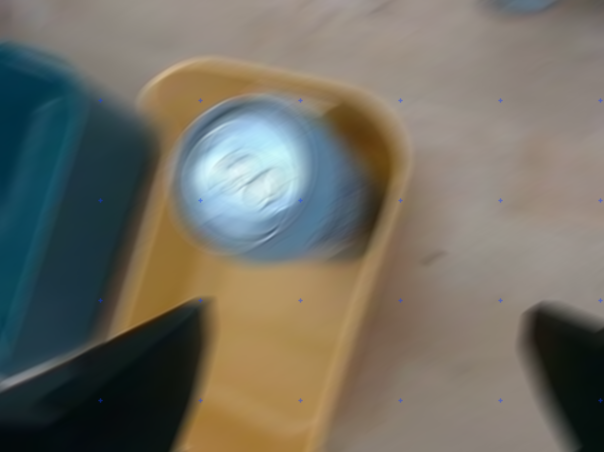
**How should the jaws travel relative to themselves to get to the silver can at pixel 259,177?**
3.3 cm to the left; 1.8 cm up; 6.5 cm forward.

